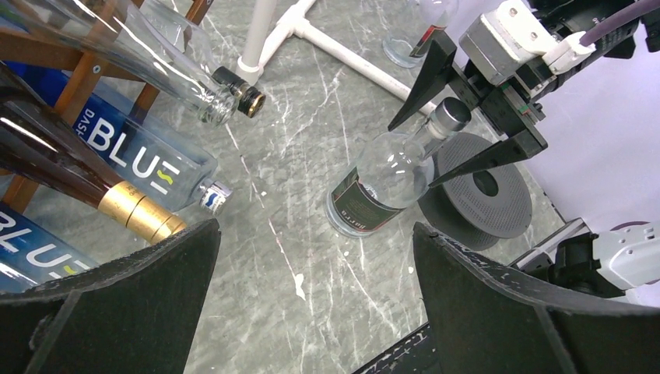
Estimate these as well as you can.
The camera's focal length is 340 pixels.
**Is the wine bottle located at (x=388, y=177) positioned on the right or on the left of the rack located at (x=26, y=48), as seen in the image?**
right

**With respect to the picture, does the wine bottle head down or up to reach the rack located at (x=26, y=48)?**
up

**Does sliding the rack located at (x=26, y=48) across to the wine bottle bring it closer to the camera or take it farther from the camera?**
farther

